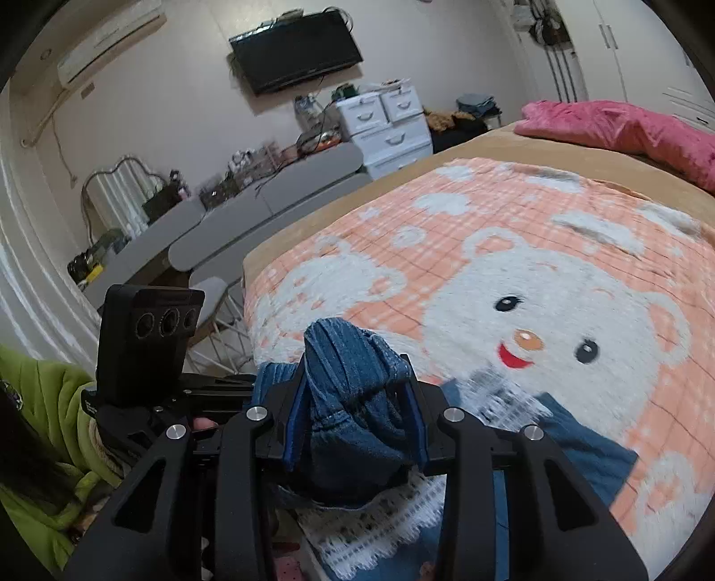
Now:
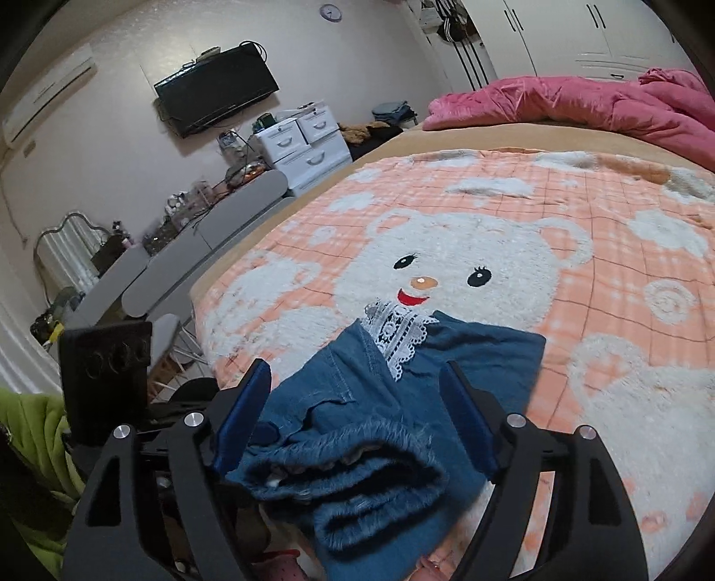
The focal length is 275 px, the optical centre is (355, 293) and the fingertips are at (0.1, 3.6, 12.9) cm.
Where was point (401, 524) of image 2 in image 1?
out of view
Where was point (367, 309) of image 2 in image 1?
[475, 373]
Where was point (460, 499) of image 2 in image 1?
out of view
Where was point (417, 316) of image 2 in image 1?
[531, 401]
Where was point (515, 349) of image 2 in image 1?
[612, 468]
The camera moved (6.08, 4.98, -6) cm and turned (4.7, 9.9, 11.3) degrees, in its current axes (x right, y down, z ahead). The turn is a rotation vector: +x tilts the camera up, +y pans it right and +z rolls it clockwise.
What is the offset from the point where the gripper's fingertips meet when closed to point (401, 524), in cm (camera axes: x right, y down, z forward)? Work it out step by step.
In image 1: out of view, so can't triangulate
Estimated depth ≈ 12.2 cm
Right of the camera ≈ 2.8 cm
Down from the camera ≈ 14.2 cm
Offset = (right, down, depth) - fingertips = (2.8, 14.2, 12.2) - (0.1, 3.6, 12.9) = (2.7, 10.6, -0.7) cm
Between the fingers? no
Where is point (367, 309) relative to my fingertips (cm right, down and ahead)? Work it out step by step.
In image 1: (475, 373)
Lens distortion: too large to triangulate
Estimated depth ≈ 26.3 cm
Right of the camera = (x - centre x) · depth / focal length = (367 - 355) · 26.3 / 275 = 1.1 cm
Down from the camera = (y - centre y) · depth / focal length = (309 - 293) · 26.3 / 275 = 1.5 cm
Offset = (right, down, depth) - fingertips = (1.1, 1.5, 26.3) - (0.1, 3.6, 12.9) = (1.0, -2.1, 13.4) cm
Between the fingers? no
